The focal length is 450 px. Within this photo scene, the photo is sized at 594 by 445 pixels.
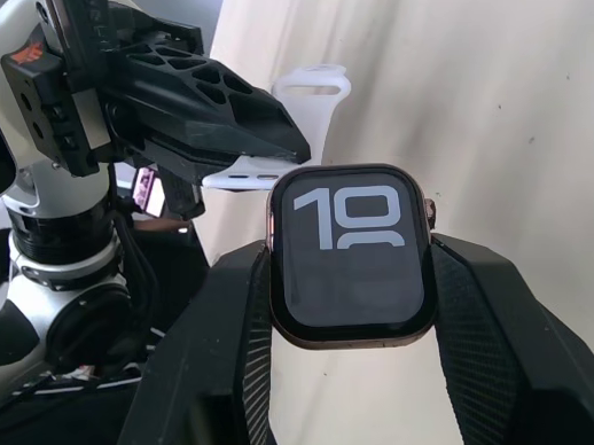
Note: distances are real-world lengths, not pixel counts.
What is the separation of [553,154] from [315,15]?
0.790 feet

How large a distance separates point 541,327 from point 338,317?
38 millimetres

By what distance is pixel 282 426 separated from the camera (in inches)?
10.11

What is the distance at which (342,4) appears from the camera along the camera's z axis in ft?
0.93

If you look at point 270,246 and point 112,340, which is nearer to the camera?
point 270,246

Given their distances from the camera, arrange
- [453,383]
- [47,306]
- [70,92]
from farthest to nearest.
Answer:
[47,306] > [70,92] > [453,383]

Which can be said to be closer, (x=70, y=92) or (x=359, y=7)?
(x=70, y=92)

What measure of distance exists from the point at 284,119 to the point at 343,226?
38 millimetres

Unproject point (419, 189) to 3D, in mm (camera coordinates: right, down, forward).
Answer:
(28, -7, 102)

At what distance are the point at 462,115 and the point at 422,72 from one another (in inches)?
1.49

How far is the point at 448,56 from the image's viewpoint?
179 millimetres

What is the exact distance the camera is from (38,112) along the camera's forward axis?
0.14 meters

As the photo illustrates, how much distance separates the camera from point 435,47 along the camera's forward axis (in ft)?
0.62

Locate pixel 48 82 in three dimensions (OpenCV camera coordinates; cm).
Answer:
(-7.1, -4.0, 12.8)

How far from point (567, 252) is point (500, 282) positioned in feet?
0.21

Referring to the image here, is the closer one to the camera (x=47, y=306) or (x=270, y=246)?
(x=270, y=246)

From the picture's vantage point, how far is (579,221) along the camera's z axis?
119 mm

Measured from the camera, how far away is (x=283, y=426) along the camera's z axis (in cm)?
25.6

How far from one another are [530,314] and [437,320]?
0.093ft

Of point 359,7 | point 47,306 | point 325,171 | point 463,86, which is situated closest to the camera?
point 325,171

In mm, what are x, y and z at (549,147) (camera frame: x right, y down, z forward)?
(74, -22, 131)

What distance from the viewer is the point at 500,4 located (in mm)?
158

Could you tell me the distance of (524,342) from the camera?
6.2 cm
